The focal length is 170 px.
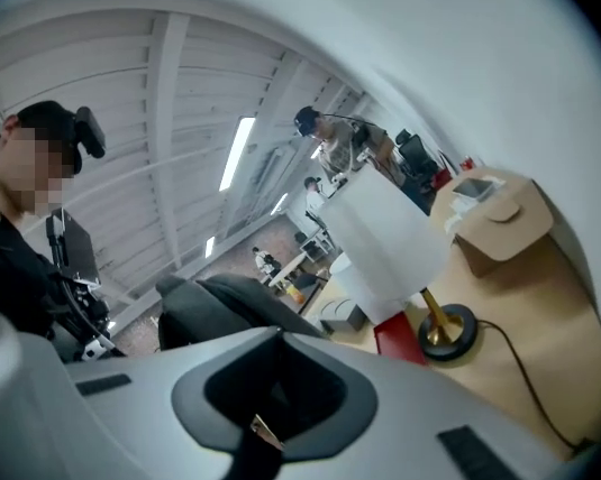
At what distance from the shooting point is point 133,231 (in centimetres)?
217.7

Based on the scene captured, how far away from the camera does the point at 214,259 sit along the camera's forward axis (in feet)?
15.193

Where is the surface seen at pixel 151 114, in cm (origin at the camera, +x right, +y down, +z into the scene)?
(-146.7, -130.6, 111.2)

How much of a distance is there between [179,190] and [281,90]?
7.988 feet

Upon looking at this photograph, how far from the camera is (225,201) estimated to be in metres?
4.098

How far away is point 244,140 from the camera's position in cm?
198.3

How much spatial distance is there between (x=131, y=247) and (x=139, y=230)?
18.26 inches

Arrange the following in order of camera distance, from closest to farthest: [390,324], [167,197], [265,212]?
[390,324], [167,197], [265,212]

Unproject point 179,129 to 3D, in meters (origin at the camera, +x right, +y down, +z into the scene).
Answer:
(-1.536, -1.473, 1.668)

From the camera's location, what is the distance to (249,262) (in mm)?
5001

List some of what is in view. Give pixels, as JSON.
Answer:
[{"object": "bag", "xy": [214, 300]}]

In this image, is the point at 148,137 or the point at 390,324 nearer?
the point at 390,324

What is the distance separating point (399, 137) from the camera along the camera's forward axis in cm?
261.8

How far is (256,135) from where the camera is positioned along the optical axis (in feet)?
9.339

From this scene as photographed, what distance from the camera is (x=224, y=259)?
477.0cm

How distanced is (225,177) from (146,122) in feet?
4.479

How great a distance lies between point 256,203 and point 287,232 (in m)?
1.406

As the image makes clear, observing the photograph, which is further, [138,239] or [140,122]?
[138,239]
